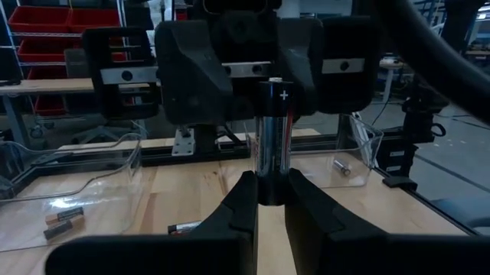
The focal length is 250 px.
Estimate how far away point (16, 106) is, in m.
2.544
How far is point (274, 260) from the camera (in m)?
0.315
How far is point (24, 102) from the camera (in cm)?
292.8
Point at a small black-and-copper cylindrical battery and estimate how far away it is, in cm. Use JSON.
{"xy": [274, 111], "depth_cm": 9.2}
